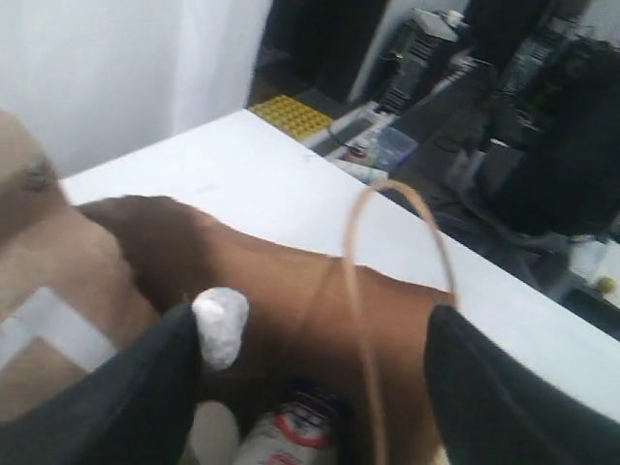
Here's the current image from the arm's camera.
Work out how far pixel (267, 327) is from pixel (399, 150). Answer in inches.
approximately 77.2 inches
Pixel (586, 273) to pixel (459, 116), how far? Answer in inches.
approximately 55.9 inches
How far away does pixel (267, 327) sit from the point where this was shot? Answer in inches.
approximately 11.2 inches
Which has the larger depth value, pixel (186, 352) or pixel (459, 116)?
pixel (459, 116)
Pixel (132, 109) or pixel (108, 428): which one is farther away from the camera?
pixel (132, 109)
Can you tell if pixel (399, 150) is more than 40 inches away from the camera?
yes
